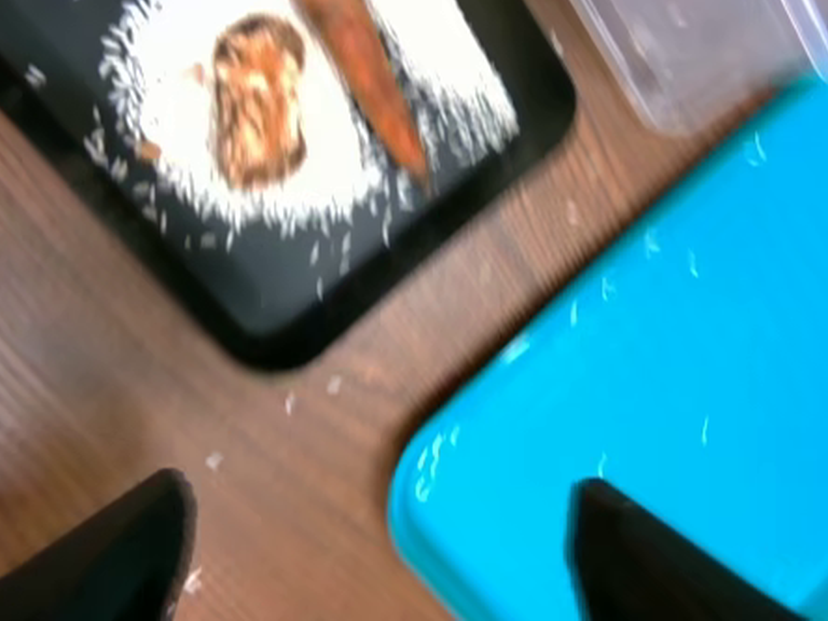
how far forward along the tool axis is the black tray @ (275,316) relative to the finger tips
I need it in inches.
Estimated 6.8 in.
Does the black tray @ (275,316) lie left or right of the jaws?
I'd say left.
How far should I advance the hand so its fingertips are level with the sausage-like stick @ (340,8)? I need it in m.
It's 0.215 m.
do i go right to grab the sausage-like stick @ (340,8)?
Nope.
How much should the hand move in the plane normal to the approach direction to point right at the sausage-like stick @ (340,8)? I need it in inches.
It's 0.7 in to the left and 2.6 in up.
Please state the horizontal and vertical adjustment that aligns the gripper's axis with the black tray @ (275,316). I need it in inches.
To line the gripper up with the black tray @ (275,316) in its own frame, it should move 1.9 in to the left and 2.4 in down.
